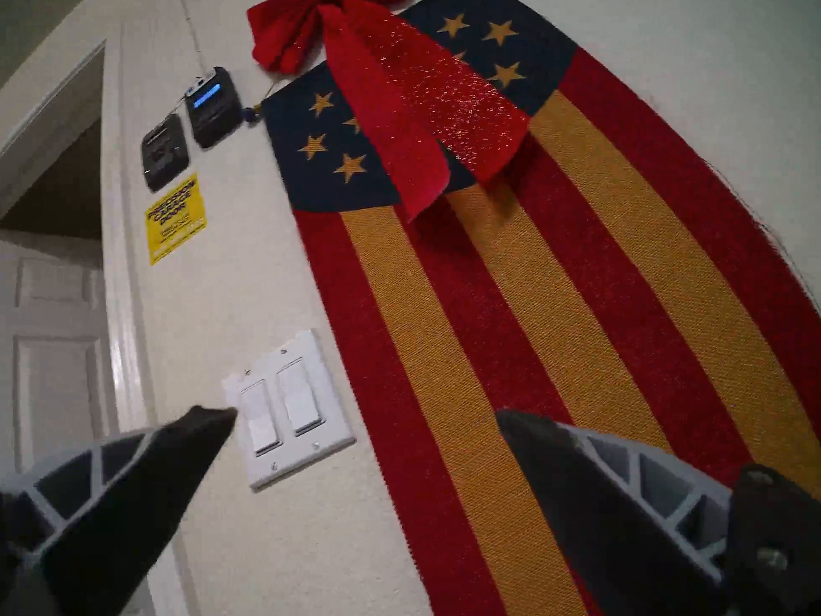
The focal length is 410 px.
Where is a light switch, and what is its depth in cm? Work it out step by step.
Location: (296, 391)
Edges: (288, 365), (308, 429)
Size in the image = √((308 − 288)² + (429 − 365)²) = 67 px
Actual size ≈ 6.3 cm
Depth = focal length × actual size ÷ size in the image = 410 × 6.3 ÷ 67 = 38.6 cm
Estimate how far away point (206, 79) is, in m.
0.591
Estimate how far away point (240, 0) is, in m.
0.678
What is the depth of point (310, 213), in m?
0.428
